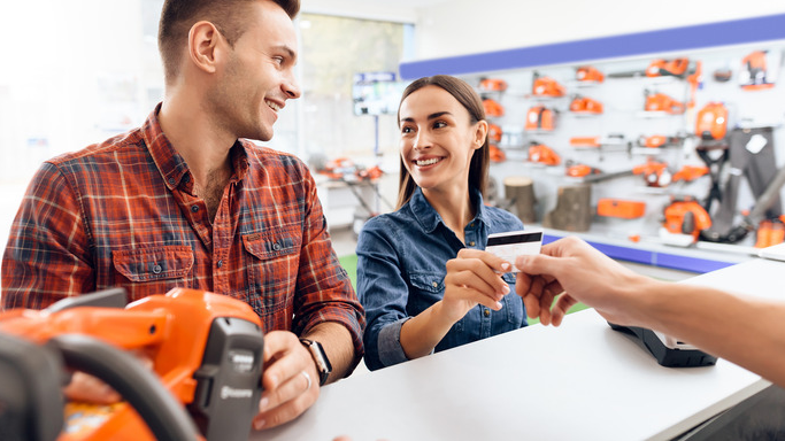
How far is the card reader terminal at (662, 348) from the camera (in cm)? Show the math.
Edges: (608, 324), (711, 366)
Actual size ≈ 25.6 cm
Apparent size = √((711 - 608)² + (366 - 324)²) = 111 px
Focal length ≈ 540 px
Distance from the camera = focal length · actual size / apparent size = 540 · 25.6 / 111 = 124.5 cm
